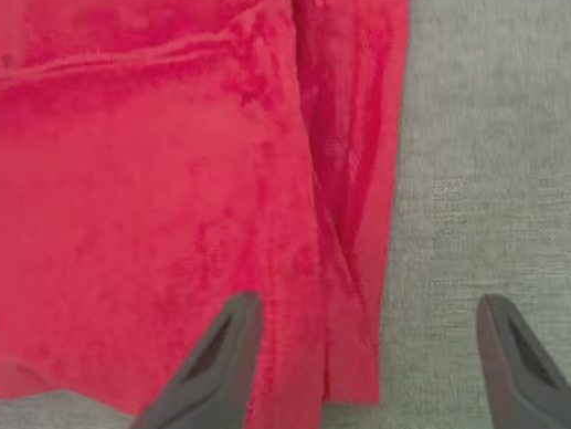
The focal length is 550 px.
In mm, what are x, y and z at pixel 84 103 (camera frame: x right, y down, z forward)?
(-62, -35, 181)

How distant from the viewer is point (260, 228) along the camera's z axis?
5.80 inches

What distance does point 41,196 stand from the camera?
17.9 centimetres

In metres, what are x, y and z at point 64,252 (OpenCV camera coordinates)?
(-0.064, 0.011, 0.169)

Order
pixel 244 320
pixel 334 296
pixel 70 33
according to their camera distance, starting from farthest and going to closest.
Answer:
pixel 70 33, pixel 334 296, pixel 244 320

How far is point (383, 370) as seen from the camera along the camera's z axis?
0.144 meters

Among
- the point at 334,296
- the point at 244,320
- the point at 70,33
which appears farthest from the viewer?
the point at 70,33

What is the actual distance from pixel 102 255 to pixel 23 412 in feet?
0.180

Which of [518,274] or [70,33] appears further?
[70,33]

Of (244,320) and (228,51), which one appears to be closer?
(244,320)

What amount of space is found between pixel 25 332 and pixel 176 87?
3.25 inches

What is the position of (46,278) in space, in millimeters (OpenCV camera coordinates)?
(-69, 19, 169)

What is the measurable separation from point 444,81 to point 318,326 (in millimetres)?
83

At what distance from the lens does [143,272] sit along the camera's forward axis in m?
0.158

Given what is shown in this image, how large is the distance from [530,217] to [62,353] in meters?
0.134

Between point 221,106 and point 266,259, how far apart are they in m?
0.049

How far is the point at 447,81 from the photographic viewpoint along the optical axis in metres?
0.162

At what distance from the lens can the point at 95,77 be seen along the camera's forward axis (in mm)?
179

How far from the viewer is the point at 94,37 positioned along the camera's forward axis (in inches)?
7.22

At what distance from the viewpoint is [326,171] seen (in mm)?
153

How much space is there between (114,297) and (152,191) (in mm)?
32

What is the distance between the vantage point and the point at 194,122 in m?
0.166

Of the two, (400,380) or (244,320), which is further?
(400,380)
